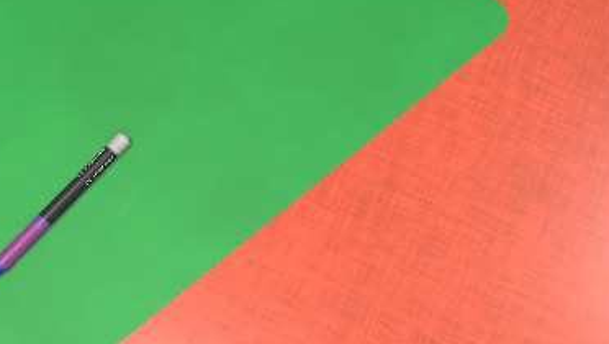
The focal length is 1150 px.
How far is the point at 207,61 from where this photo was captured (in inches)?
20.35

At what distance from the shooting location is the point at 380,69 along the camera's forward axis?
51.8 centimetres

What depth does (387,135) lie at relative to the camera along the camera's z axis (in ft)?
1.667

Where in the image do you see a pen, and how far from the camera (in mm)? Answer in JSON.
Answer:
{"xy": [54, 208], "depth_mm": 485}

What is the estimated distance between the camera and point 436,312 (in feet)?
1.583
